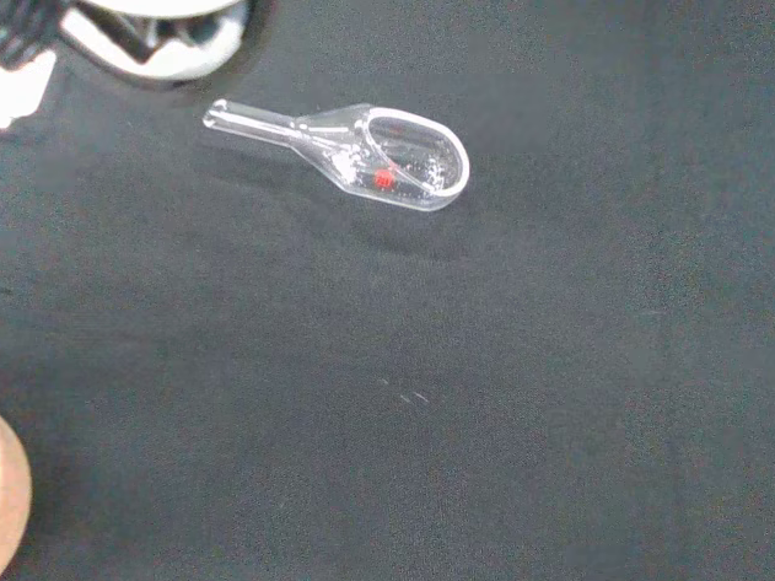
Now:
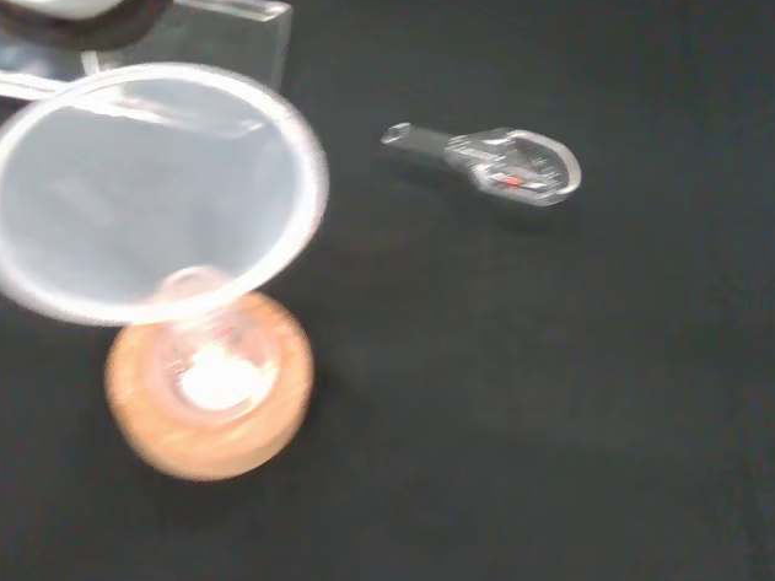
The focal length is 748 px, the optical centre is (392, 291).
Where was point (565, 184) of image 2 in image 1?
[452, 182]
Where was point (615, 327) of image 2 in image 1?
[510, 378]
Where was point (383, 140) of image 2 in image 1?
[212, 122]
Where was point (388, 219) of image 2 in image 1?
[205, 231]
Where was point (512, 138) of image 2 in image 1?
[379, 119]
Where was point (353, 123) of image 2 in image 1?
[172, 98]
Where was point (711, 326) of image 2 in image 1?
[645, 374]
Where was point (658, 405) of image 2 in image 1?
[560, 492]
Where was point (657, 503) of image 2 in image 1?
out of view
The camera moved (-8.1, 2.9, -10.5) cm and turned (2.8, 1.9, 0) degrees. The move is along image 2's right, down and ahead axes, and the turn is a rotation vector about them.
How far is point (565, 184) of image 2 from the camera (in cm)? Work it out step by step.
In image 1: (452, 182)
Lens distortion: small
Corrected for the turn = (452, 182) rotated by (-2.8, -1.9, 0) degrees = (427, 219)
Shift in x = 427 - 565 = -138 px
Pixels from centre = 427 - 392 = 35 px
Depth = (focal length × move right - pixels from centre × move ahead) / shift = (748 × (-8.1) - 35 × (-10.5)) / (-138) = (-6058.8 - (-367.5)) / (-138) = -5691.3 / (-138) = 41.2 cm
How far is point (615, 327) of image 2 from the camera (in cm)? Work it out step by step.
In image 1: (510, 378)
Lens distortion: small
Corrected for the turn = (510, 378) rotated by (-2.8, -1.9, 0) degrees = (485, 415)
Shift in x = 485 - 615 = -130 px
Pixels from centre = 485 - 392 = 93 px
Depth = (focal length × move right - pixels from centre × move ahead) / shift = (748 × (-8.1) - 93 × (-10.5)) / (-130) = (-6058.8 - (-976.5)) / (-130) = -5082.3 / (-130) = 39.1 cm
